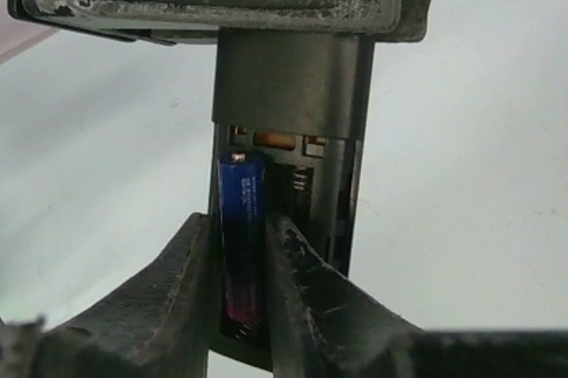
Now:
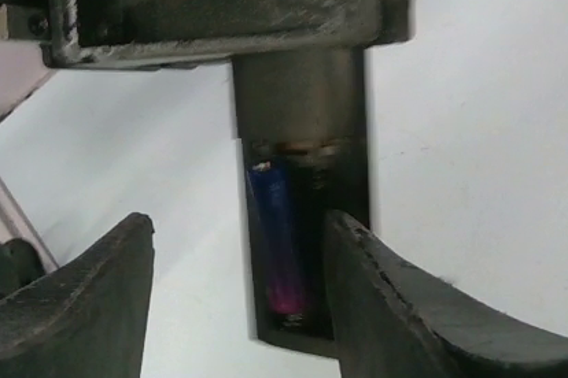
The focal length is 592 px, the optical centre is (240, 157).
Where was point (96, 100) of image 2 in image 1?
[36, 101]
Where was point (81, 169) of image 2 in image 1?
[10, 168]
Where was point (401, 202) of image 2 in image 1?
hidden
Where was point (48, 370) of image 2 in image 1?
on the gripper
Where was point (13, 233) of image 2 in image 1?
out of view
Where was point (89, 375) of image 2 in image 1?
on the gripper
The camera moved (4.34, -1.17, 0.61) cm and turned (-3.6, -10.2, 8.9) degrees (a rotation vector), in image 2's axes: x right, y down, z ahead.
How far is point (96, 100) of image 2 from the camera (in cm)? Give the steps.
In image 1: (36, 101)
Lens distortion: small
With the camera's turn undone = (36, 101) rotated by (3.6, 10.2, -8.9) degrees = (138, 90)
Shift in x = 138 - 96 = 42 px
Pixels from centre = 138 - 240 = -102 px
Depth = (focal length × move right - pixels from centre × move ahead) / shift = (592 × 4.34 - (-102) × 0.61) / 42 = (2569.28 - (-62.22)) / 42 = 2631.5 / 42 = 62.7 cm
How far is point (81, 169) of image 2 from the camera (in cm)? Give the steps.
In image 1: (10, 168)
Lens distortion: small
With the camera's turn undone = (10, 168) rotated by (3.6, 10.2, -8.9) degrees = (126, 157)
Shift in x = 126 - 81 = 45 px
Pixels from centre = 126 - 240 = -114 px
Depth = (focal length × move right - pixels from centre × move ahead) / shift = (592 × 4.34 - (-114) × 0.61) / 45 = (2569.28 - (-69.54)) / 45 = 2638.82 / 45 = 58.6 cm
